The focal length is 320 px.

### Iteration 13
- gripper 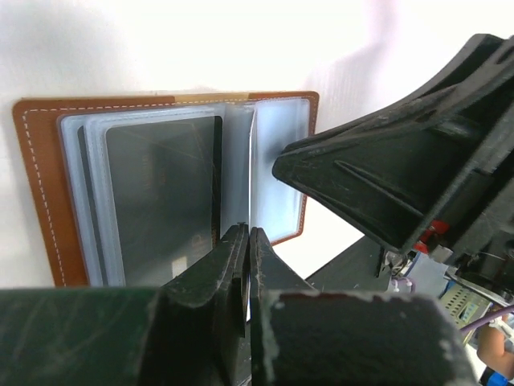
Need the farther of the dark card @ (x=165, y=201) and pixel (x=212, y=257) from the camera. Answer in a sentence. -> Seen from the camera, of the dark card @ (x=165, y=201) and pixel (x=212, y=257) the further one is the dark card @ (x=165, y=201).

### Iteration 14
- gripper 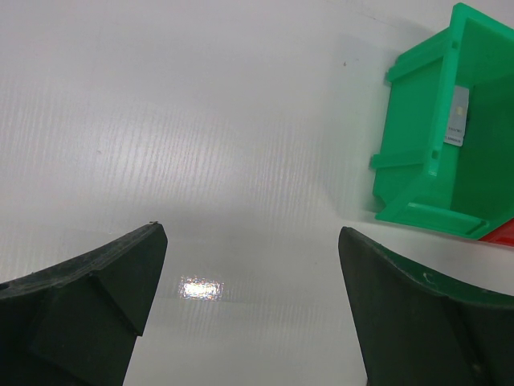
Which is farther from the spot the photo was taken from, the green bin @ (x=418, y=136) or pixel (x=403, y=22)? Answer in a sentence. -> Of the green bin @ (x=418, y=136) and pixel (x=403, y=22), the more remote from the camera is pixel (x=403, y=22).

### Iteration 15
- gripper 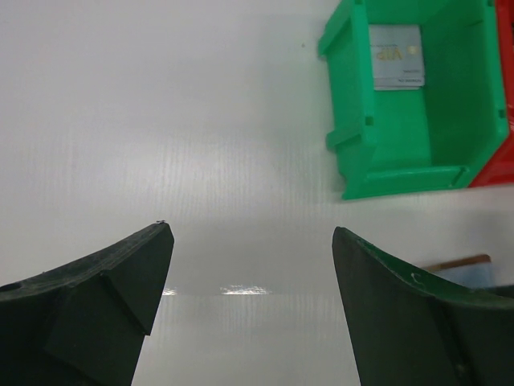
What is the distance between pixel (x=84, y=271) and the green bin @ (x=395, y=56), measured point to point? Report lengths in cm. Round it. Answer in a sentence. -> The direct distance between pixel (x=84, y=271) and the green bin @ (x=395, y=56) works out to 33 cm.
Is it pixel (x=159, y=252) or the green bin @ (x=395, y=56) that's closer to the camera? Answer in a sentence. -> For pixel (x=159, y=252) versus the green bin @ (x=395, y=56), closer to the camera is pixel (x=159, y=252).
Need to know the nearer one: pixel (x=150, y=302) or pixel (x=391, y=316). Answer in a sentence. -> Of pixel (x=150, y=302) and pixel (x=391, y=316), the one in front from the camera's view is pixel (x=391, y=316).
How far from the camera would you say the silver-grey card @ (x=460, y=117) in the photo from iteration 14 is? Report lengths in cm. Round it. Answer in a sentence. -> Looking through the camera, the silver-grey card @ (x=460, y=117) in the photo from iteration 14 is about 33 cm away.

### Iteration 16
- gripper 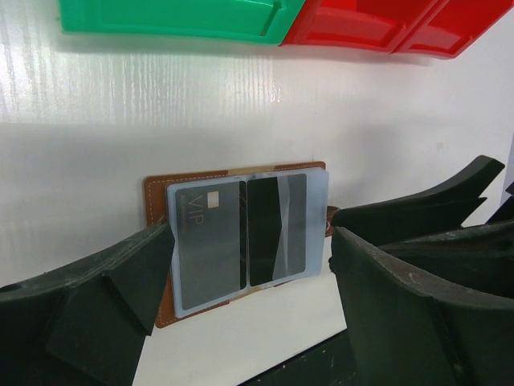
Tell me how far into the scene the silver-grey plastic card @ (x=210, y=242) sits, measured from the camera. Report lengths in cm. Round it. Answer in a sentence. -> From where the picture was taken, the silver-grey plastic card @ (x=210, y=242) is about 22 cm away.
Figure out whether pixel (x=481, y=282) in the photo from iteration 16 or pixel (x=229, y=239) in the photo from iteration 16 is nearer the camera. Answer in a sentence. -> Out of pixel (x=229, y=239) in the photo from iteration 16 and pixel (x=481, y=282) in the photo from iteration 16, closest to the camera is pixel (x=481, y=282) in the photo from iteration 16.
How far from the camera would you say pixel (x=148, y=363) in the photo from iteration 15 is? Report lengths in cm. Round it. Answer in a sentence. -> The z-distance from the camera to pixel (x=148, y=363) in the photo from iteration 15 is 27 cm.
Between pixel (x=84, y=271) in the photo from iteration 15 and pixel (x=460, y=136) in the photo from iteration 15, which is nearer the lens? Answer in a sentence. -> Checking pixel (x=460, y=136) in the photo from iteration 15 against pixel (x=84, y=271) in the photo from iteration 15, the one with less depth is pixel (x=84, y=271) in the photo from iteration 15.
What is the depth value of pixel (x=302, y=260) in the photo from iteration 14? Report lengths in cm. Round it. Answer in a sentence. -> The picture puts pixel (x=302, y=260) in the photo from iteration 14 at a depth of 29 cm.
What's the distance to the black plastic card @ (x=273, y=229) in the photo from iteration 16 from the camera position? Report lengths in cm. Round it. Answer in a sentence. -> The distance between the lens and the black plastic card @ (x=273, y=229) in the photo from iteration 16 is 25 cm.
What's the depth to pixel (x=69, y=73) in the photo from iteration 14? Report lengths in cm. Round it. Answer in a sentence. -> Pixel (x=69, y=73) in the photo from iteration 14 sits 24 cm from the camera.
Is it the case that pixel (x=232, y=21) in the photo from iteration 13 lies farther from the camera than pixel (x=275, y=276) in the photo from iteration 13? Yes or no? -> Yes
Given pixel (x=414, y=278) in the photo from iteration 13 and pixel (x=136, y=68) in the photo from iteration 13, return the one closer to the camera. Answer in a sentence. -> In the depth comparison of pixel (x=414, y=278) in the photo from iteration 13 and pixel (x=136, y=68) in the photo from iteration 13, the closer one is pixel (x=136, y=68) in the photo from iteration 13.
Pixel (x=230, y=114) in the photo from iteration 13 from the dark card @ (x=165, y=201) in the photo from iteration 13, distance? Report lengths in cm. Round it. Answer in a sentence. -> Taking depth into account, pixel (x=230, y=114) in the photo from iteration 13 and the dark card @ (x=165, y=201) in the photo from iteration 13 are 5 cm apart.
